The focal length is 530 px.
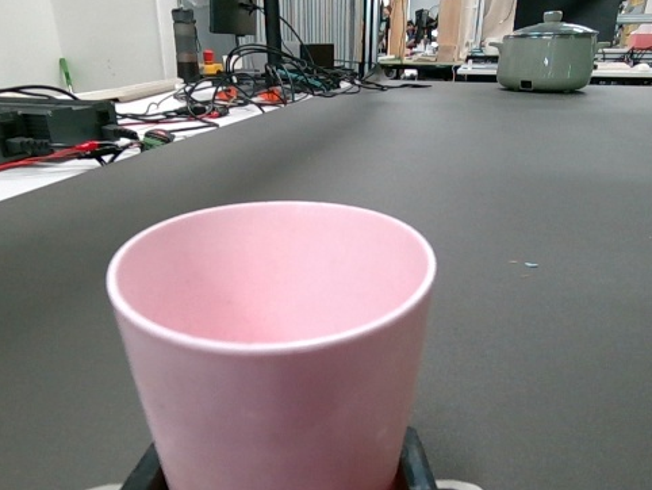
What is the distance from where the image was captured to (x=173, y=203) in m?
0.442

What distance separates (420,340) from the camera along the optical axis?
104 millimetres

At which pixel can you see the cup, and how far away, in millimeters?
(272, 356), 85 millimeters

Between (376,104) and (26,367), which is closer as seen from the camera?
(26,367)

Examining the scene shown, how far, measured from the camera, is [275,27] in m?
1.429

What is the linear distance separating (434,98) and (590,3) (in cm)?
215.2

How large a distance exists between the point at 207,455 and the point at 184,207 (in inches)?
13.80

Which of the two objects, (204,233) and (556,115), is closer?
(204,233)

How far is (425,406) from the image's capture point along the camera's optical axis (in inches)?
7.58

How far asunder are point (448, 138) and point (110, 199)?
46.4cm

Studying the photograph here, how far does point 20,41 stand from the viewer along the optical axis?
2.525 meters

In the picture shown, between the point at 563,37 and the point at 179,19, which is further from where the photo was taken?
the point at 179,19

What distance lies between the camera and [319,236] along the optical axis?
147 mm

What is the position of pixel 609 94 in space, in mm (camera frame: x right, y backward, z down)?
(720, -1353, -382)

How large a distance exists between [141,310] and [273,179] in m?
0.411

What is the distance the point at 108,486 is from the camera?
15.3 cm

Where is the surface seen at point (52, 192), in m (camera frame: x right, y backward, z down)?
(-0.249, -0.476, -0.047)

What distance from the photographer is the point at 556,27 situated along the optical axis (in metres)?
1.387
